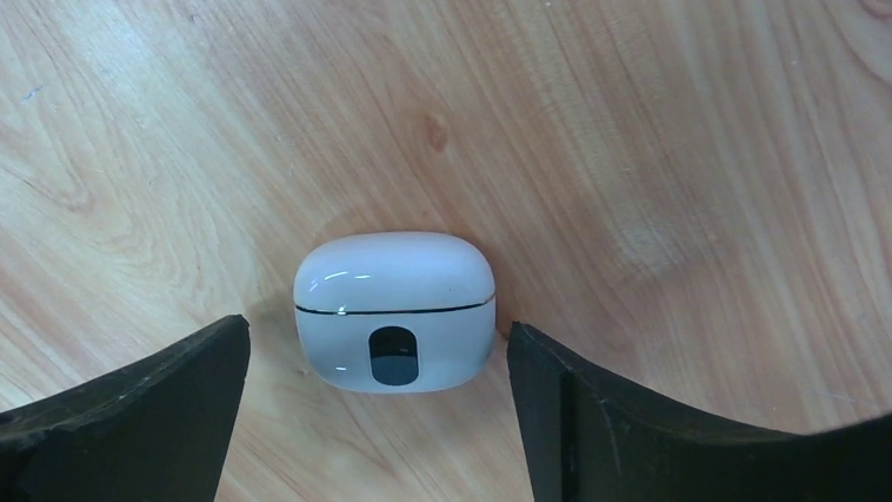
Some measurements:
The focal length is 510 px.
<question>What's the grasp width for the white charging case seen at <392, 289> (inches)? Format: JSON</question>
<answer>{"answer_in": 2.0}</answer>
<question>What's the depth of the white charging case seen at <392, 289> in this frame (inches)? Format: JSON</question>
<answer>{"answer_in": 4.8}</answer>
